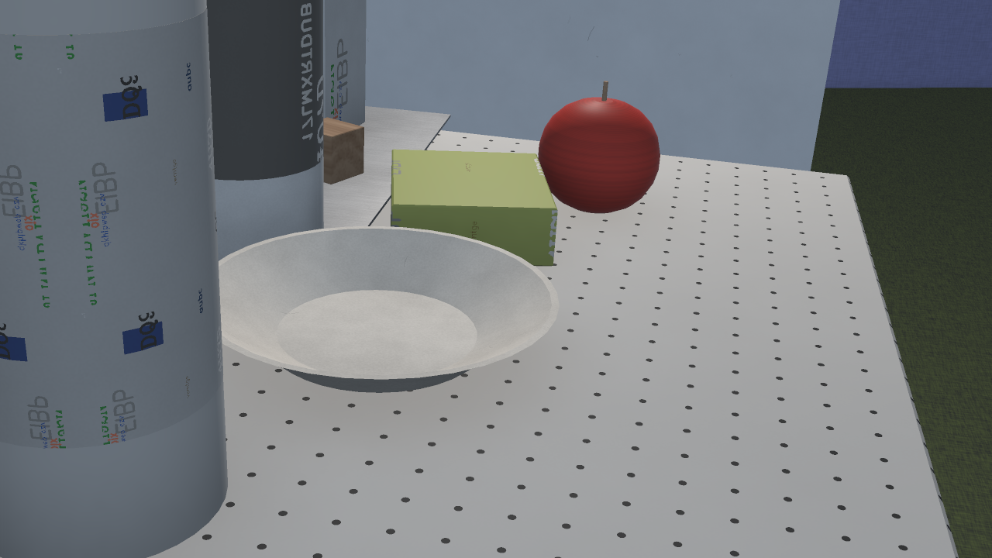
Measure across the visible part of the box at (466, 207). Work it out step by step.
Real span ≈ 7.7 cm
Edge pixels: (391, 205), (557, 210)
Span in the image = √((557 − 391)² + (210 − 205)²) = 166 px
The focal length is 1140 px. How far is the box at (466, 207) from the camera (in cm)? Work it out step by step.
Distance = focal length × real span / span in the image = 1140 × 7.7 / 166 = 52.9 cm
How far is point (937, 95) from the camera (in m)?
4.378
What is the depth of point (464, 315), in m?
0.472
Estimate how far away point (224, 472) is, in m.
0.351
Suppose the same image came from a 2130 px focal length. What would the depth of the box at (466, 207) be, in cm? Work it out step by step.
Distance = focal length × real span / span in the image = 2130 × 7.7 / 166 = 98.8 cm
